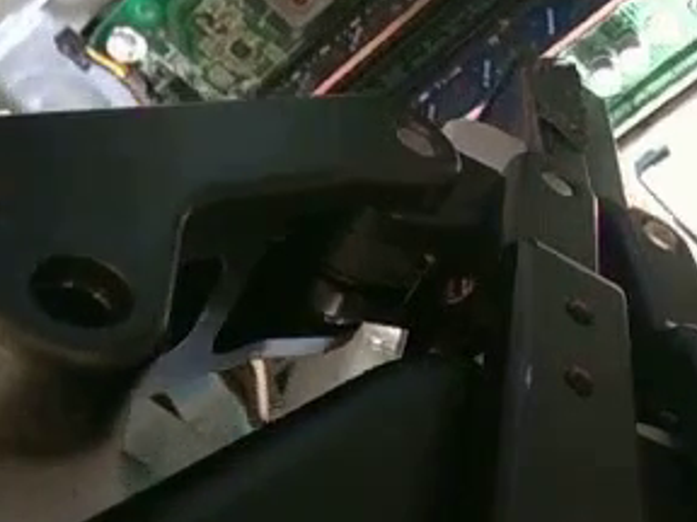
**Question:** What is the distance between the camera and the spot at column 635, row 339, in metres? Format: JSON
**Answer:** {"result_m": 0.105}

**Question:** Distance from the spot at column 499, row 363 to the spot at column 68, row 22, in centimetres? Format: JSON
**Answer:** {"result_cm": 17.2}

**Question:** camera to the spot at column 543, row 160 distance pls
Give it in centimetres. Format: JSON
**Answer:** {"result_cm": 11.9}

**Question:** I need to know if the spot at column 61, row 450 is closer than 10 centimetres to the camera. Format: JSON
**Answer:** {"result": true}

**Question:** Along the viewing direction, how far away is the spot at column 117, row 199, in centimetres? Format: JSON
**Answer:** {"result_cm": 8.3}

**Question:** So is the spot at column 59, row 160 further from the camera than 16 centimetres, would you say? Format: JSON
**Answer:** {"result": false}

